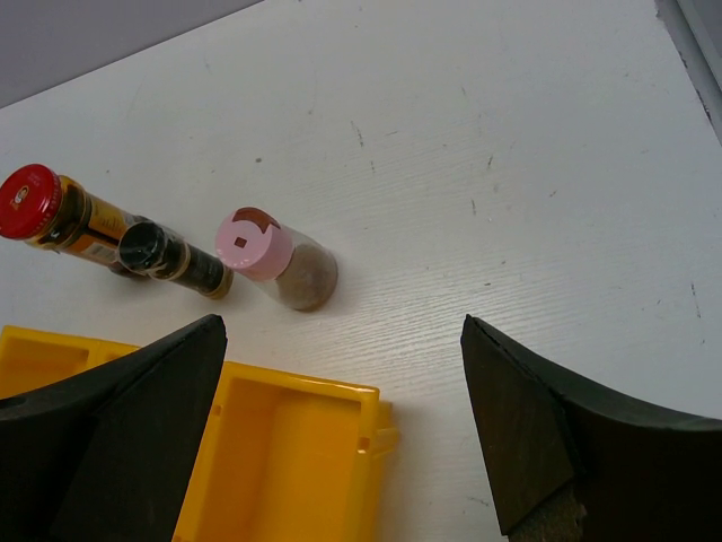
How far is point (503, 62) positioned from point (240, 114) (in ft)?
0.914

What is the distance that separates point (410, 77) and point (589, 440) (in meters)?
0.430

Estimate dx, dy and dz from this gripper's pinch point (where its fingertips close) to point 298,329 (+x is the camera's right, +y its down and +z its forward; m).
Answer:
(-0.050, 0.030, 0.249)

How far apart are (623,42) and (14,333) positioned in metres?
0.597

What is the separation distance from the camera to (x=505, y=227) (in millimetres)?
366

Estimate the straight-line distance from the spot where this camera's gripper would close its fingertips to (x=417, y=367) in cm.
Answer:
22.1

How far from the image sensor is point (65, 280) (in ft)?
1.643

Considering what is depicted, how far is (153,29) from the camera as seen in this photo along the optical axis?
550 mm

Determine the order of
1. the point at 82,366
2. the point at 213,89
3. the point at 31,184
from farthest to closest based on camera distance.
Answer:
the point at 213,89
the point at 82,366
the point at 31,184

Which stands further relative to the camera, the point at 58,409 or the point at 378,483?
the point at 378,483

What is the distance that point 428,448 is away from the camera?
33.8 cm

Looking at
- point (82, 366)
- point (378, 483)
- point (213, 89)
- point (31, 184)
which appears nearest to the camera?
point (378, 483)

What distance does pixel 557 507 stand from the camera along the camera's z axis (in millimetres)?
78

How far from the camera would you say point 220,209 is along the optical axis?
46.1 cm

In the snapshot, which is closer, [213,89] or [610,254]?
[610,254]

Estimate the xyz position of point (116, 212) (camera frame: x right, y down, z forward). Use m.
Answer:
(-0.233, -0.062, 0.417)

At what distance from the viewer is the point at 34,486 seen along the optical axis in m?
0.064

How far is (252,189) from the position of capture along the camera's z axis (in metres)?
0.455

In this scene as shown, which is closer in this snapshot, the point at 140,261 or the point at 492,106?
the point at 140,261

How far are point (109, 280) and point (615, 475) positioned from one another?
52.3 centimetres

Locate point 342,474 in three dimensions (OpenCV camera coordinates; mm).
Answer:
(-15, 157, 350)

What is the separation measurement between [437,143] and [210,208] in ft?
0.793

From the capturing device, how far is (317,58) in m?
0.477

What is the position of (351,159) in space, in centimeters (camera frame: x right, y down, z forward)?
(-1.0, -11.4, 42.9)

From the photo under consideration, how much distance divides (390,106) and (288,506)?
0.371 meters

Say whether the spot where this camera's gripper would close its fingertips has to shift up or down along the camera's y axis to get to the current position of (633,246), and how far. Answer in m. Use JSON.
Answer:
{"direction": "up", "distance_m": 0.040}

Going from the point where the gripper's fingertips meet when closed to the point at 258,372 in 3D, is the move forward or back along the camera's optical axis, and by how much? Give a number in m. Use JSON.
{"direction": "forward", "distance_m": 0.161}
